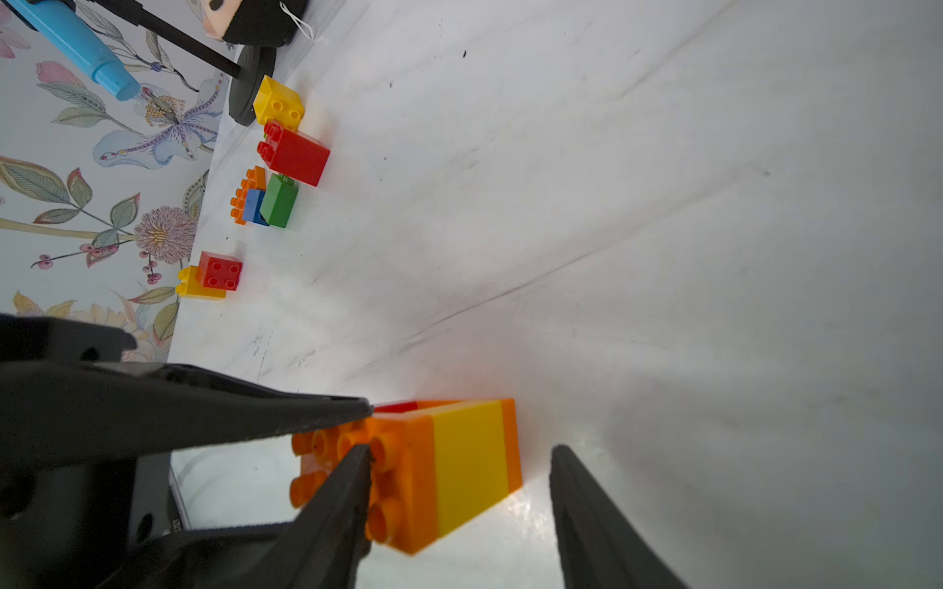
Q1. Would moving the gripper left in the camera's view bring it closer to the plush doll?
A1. yes

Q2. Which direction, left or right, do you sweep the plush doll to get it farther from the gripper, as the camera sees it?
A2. left

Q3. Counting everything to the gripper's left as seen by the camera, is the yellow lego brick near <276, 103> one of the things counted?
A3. yes

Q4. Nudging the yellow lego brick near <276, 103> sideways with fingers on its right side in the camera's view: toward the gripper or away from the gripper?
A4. away from the gripper

